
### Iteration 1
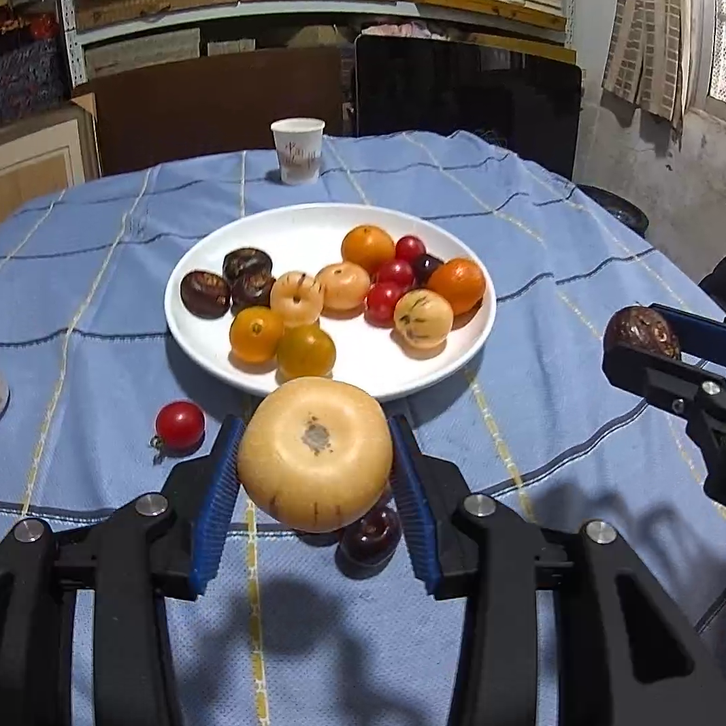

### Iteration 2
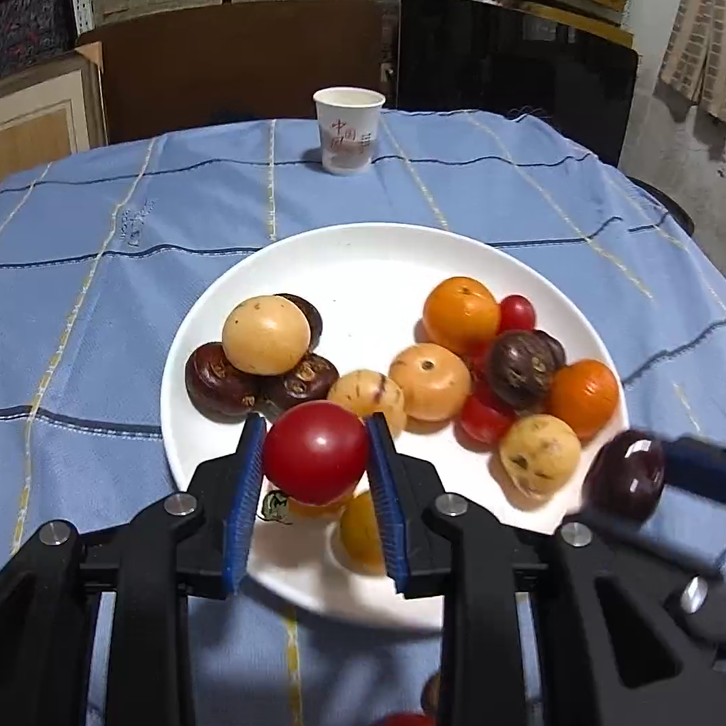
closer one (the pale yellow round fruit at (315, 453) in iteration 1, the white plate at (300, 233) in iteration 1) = pale yellow round fruit
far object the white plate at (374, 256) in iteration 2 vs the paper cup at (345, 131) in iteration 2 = paper cup
